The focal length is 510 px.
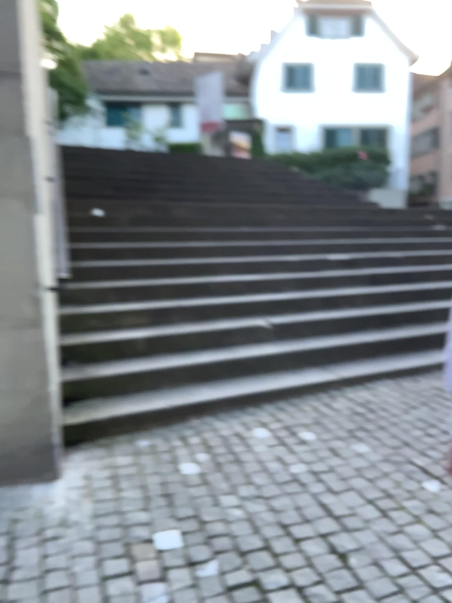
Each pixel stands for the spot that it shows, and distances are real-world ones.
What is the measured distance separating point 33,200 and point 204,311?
216cm

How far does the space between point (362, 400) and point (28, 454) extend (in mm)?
2162

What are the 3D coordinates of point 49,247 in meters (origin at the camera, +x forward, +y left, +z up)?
(2.46, 0.85, 0.23)

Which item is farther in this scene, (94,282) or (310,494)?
(94,282)

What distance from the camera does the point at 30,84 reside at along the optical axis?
232cm

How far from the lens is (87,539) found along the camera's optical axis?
80.7 inches

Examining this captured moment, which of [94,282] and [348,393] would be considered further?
[94,282]

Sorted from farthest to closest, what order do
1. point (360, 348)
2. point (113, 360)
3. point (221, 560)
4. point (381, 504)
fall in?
point (360, 348) > point (113, 360) > point (381, 504) > point (221, 560)

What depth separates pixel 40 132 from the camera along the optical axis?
7.82ft

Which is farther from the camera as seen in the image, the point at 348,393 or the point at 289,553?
the point at 348,393

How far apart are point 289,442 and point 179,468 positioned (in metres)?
0.67

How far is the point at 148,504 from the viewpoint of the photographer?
7.51ft

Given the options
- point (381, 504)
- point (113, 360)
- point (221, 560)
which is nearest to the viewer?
point (221, 560)

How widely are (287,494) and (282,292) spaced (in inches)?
108

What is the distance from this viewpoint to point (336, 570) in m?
1.88

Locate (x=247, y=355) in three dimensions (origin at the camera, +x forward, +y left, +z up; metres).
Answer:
(3.90, -0.17, -0.46)

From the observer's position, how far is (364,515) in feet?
7.24

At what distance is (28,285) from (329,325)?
2852 mm

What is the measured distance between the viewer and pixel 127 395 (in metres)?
3.25

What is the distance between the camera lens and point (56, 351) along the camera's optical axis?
2.53 metres

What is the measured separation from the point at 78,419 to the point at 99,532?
98 centimetres

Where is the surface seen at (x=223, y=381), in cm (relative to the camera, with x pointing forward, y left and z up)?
(353, 1, -60)

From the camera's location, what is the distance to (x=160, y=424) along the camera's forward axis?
10.2 ft
